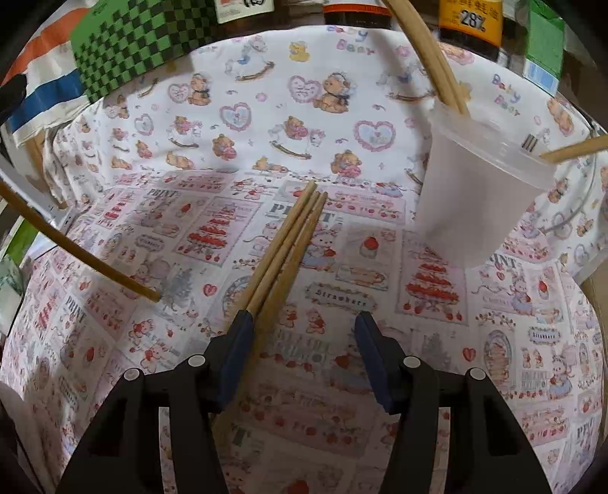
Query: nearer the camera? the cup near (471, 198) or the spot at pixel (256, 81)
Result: cup near (471, 198)
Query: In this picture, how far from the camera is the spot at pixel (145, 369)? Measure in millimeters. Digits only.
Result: 114
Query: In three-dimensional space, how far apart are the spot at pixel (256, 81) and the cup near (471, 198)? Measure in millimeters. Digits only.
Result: 190
